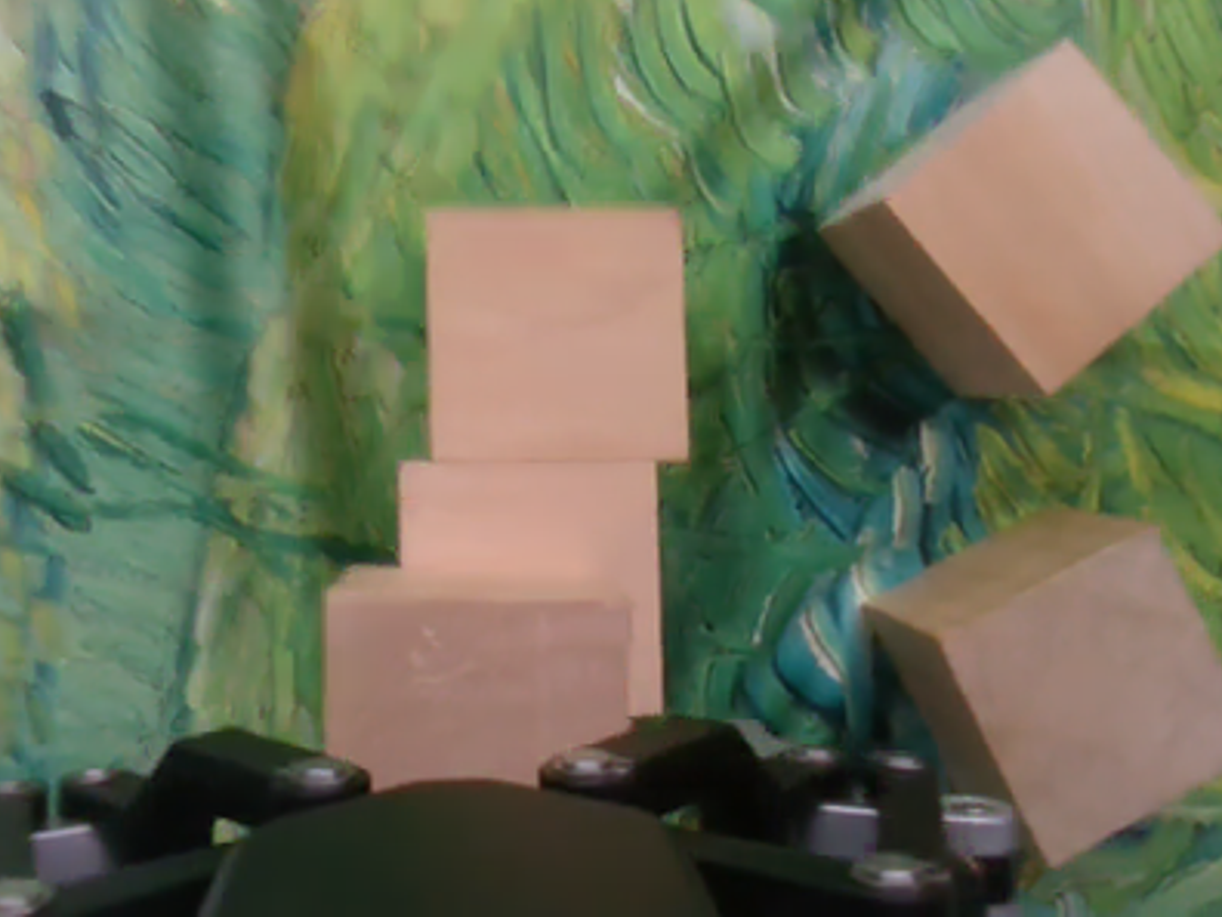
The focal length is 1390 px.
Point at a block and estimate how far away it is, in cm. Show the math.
Position in the image: (1035, 226)
Edge pixels: (909, 332), (1148, 132)
Size in pixels = √((1148 - 909)² + (332 - 132)²) = 312 px
Real size ≈ 7.5 cm
Depth = focal length · real size / size in pixels = 1390 · 7.5 / 312 = 33.4 cm
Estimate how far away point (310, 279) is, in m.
0.377
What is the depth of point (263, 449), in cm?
37.6
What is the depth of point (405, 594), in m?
0.283
